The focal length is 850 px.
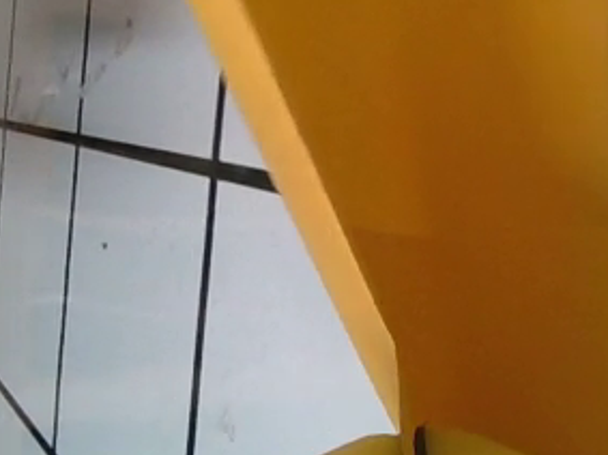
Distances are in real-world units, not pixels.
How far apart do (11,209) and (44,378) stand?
7.8cm

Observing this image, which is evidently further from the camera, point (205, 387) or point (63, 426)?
point (63, 426)

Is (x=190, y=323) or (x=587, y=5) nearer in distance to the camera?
(x=587, y=5)

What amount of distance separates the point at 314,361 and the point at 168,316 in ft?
0.212

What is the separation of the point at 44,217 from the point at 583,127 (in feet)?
0.784

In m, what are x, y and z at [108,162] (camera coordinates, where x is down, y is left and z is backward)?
(-0.019, 0.054, -0.246)

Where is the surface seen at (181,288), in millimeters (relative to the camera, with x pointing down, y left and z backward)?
(14, 27, -199)

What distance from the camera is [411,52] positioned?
4.20 inches

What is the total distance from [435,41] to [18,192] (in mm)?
260

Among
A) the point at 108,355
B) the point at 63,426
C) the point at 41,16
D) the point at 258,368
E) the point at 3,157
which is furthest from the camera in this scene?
the point at 3,157

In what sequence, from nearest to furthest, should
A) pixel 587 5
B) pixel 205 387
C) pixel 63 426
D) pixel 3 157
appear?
pixel 587 5, pixel 205 387, pixel 63 426, pixel 3 157

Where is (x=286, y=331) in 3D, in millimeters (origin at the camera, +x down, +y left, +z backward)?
(19, 3, -158)

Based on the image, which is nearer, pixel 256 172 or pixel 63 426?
pixel 256 172

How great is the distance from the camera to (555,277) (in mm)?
97

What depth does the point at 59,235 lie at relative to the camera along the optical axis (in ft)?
0.934

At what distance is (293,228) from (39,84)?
0.188 metres

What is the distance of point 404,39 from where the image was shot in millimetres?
107

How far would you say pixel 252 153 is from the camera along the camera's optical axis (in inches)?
6.71

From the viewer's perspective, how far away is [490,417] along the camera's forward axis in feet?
0.332

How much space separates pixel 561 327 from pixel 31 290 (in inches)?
9.79

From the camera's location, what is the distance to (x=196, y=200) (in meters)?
0.193

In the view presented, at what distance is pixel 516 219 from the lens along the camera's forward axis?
3.96 inches

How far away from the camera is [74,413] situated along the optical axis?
10.44 inches
